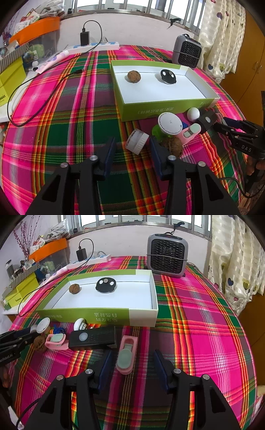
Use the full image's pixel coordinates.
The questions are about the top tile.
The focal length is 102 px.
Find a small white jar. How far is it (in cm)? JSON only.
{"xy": [137, 141], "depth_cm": 10.4}
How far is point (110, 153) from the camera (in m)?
0.086
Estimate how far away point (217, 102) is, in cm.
23.0
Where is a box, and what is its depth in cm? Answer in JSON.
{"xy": [163, 92], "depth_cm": 20.7}
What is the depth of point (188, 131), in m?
0.125
